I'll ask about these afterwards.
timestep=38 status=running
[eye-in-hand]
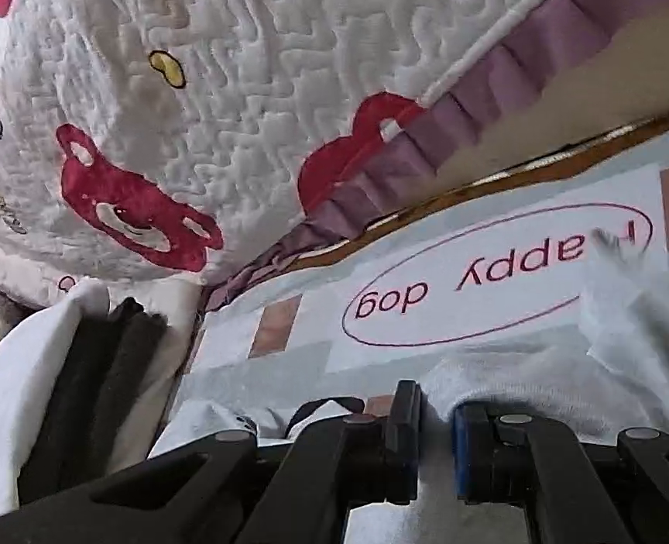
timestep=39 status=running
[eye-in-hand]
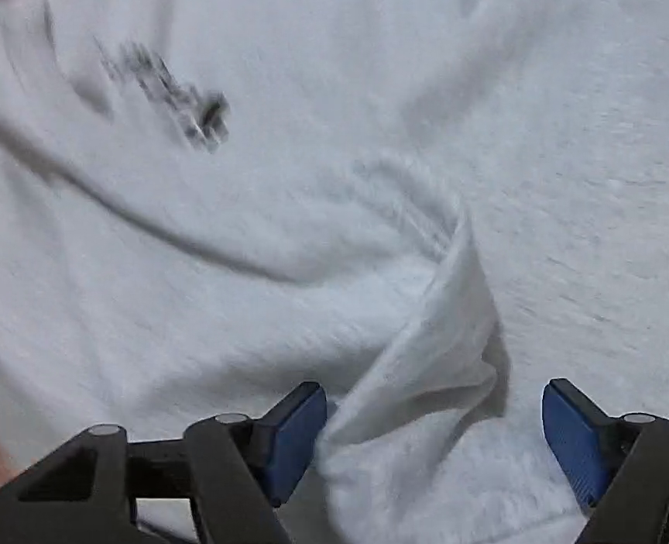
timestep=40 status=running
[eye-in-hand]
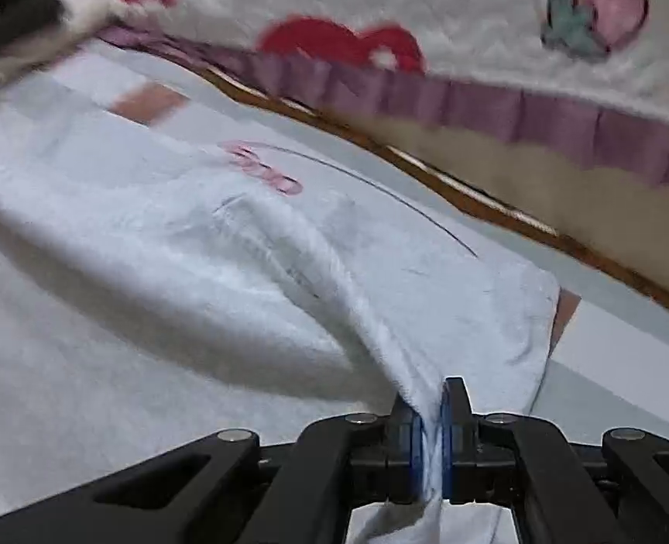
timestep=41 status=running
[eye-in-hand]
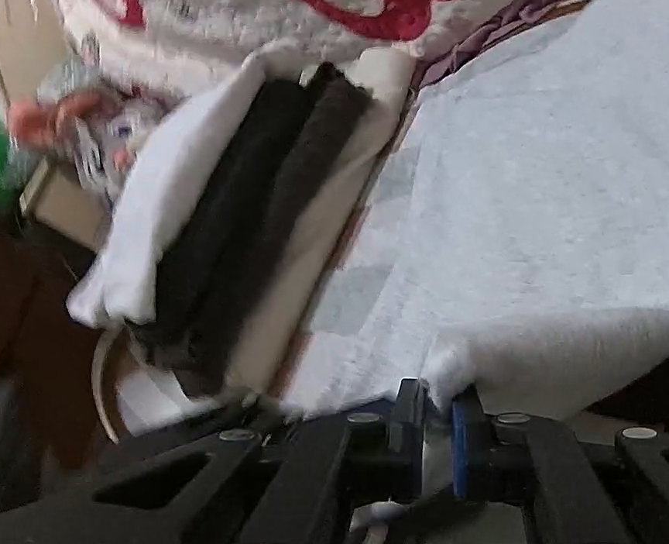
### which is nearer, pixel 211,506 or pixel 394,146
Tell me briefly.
Pixel 211,506, I think.

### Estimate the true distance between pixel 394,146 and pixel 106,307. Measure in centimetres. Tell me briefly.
About 32.3 centimeters apart.

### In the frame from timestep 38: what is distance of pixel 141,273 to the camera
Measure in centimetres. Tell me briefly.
Approximately 82.1 centimeters.

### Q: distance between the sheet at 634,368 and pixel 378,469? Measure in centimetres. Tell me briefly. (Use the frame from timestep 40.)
Straight line: 34.2 centimeters.

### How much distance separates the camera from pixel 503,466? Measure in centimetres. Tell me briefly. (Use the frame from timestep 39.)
I'd say 15.2 centimeters.

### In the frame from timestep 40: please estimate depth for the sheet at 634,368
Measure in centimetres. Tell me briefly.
About 36.5 centimeters from the camera.

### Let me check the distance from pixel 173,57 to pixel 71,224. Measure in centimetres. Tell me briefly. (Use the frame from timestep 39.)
Straight line: 12.4 centimeters.

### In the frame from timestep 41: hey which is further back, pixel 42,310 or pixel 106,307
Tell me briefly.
Pixel 42,310 is further.

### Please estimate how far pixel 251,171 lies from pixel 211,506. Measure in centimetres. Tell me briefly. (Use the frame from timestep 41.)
Straight line: 46.8 centimeters.

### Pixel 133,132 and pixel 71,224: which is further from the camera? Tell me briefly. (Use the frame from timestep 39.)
Probably pixel 133,132.

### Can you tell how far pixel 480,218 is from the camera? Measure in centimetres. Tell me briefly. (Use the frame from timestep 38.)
Somewhere near 44.6 centimeters.

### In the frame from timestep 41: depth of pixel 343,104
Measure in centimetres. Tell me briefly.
Its depth is about 56.3 centimeters.

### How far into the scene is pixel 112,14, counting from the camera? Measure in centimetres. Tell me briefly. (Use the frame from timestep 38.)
I'd estimate 43.0 centimeters.

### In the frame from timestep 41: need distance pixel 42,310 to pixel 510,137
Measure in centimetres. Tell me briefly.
Just about 73.8 centimeters.

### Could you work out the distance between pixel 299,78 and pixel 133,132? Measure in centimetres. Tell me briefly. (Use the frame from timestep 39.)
My estimate is 8.6 centimeters.

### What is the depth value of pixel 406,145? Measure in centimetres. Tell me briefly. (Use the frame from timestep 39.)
Pixel 406,145 sits about 23.6 centimeters away.

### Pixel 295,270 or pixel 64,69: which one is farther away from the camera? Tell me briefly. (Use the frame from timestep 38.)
Pixel 295,270 is more distant.

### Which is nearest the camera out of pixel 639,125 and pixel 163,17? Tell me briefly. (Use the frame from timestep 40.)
Pixel 639,125 is closest.

